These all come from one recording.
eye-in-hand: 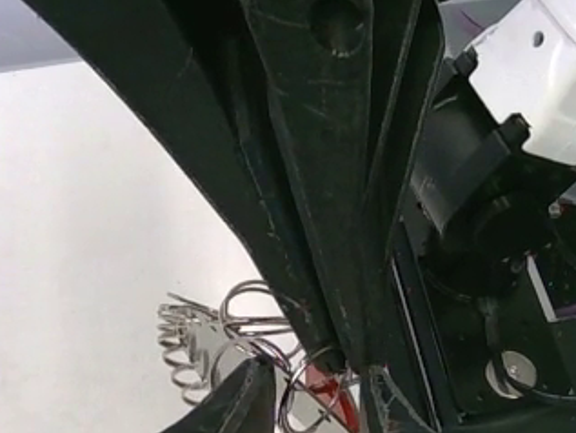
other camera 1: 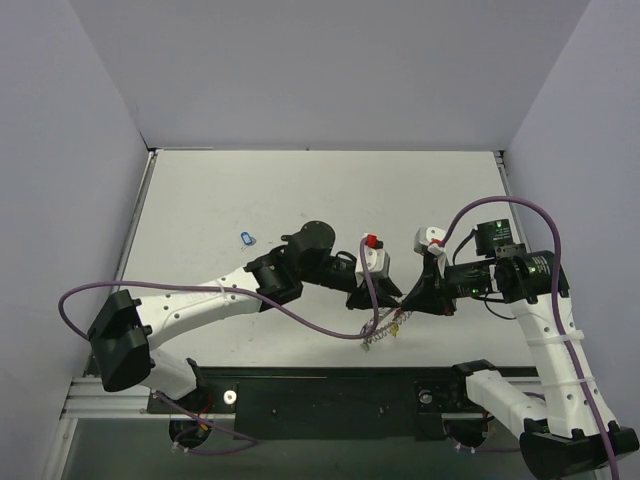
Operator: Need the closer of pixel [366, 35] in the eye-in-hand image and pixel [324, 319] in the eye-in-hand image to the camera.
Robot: Of the two, pixel [366, 35] in the eye-in-hand image and pixel [324, 319] in the eye-in-hand image, the one nearest the camera is pixel [366, 35] in the eye-in-hand image.
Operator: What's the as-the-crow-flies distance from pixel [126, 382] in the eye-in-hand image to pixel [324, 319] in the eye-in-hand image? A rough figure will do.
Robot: The vector from pixel [126, 382] in the eye-in-hand image to pixel [324, 319] in the eye-in-hand image has a length of 31 centimetres.
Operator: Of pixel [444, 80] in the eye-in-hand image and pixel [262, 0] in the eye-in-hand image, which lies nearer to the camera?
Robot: Depth-wise, of pixel [444, 80] in the eye-in-hand image and pixel [262, 0] in the eye-in-hand image, the nearer is pixel [262, 0] in the eye-in-hand image.
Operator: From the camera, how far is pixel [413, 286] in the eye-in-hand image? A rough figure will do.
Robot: Relative to the camera, pixel [413, 286] in the eye-in-hand image sits at a depth of 45 centimetres.
